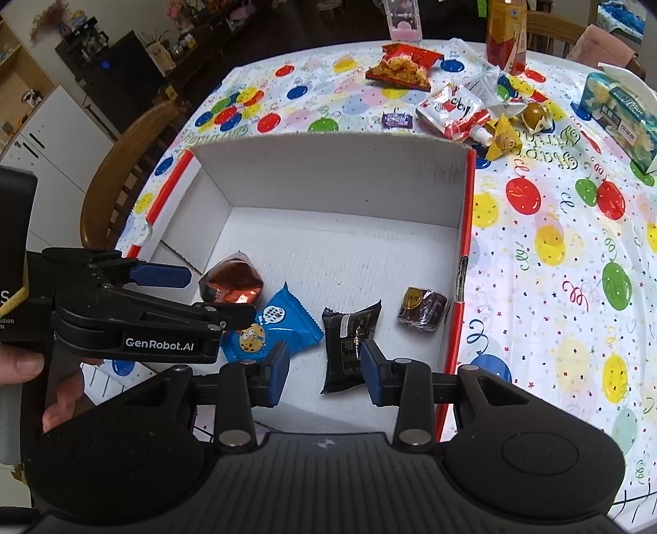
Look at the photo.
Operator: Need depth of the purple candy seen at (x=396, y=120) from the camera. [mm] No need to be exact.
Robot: 360 mm
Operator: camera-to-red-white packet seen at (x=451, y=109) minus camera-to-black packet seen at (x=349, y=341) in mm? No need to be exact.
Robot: 76 mm
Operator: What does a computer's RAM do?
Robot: Temporarily stores data in use
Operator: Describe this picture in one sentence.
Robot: A black gripper is held over an open box with several small snack packets in it, on a table covered with a balloon-patterned tablecloth.
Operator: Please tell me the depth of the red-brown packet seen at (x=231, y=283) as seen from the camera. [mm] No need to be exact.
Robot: 254 mm
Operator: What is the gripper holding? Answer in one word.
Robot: Nothing
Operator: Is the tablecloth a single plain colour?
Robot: No, it's patterned.
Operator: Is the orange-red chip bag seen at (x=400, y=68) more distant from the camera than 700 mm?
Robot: nope
